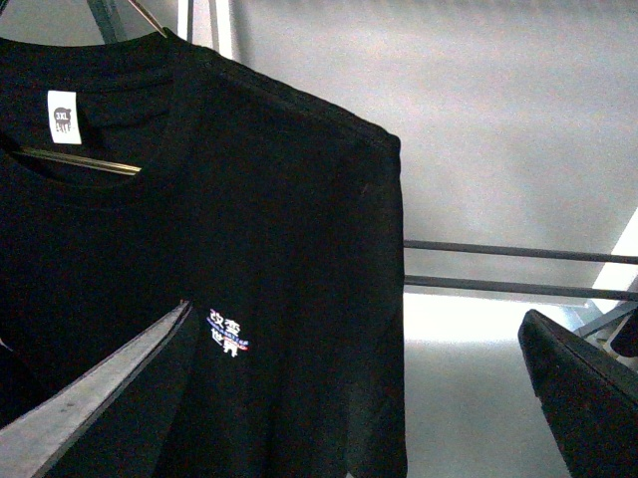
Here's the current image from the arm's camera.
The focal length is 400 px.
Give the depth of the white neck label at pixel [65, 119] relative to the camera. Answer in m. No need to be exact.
~0.25 m
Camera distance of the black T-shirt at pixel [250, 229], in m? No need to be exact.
~0.25 m
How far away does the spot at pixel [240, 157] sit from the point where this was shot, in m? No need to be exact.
~0.23 m
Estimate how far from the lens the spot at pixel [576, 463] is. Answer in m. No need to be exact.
~0.08 m
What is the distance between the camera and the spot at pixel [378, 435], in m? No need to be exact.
~0.28 m
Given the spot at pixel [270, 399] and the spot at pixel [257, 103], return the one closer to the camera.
The spot at pixel [257, 103]
